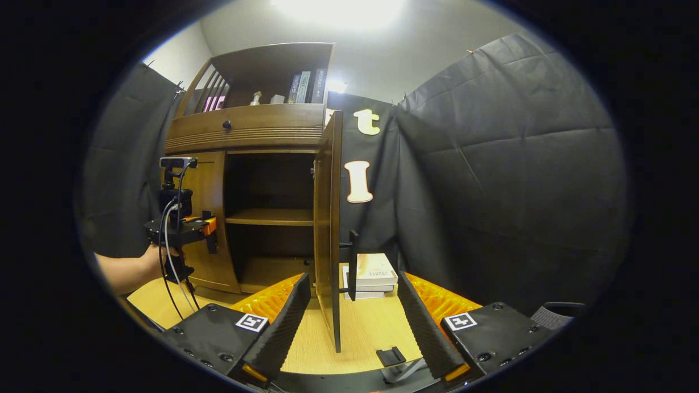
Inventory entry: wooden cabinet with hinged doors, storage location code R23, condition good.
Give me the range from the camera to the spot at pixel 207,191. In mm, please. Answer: approx. 418 mm
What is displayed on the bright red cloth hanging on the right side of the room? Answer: The cloth is black or dark grey, not red.
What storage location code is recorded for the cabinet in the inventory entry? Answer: The recorded storage location code is R23.
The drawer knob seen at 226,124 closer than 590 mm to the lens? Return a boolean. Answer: true
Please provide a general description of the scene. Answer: A wooden cabinet with an open door stands on a light wooden surface, with books and other small items on its upper shelf. Dark cloth hangs around the area, with pale letter shapes on it. A gripper is visible at the bottom, and a person's arm and another device appear on the left.
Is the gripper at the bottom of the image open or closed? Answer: The gripper is open, with its two fingers spread apart.
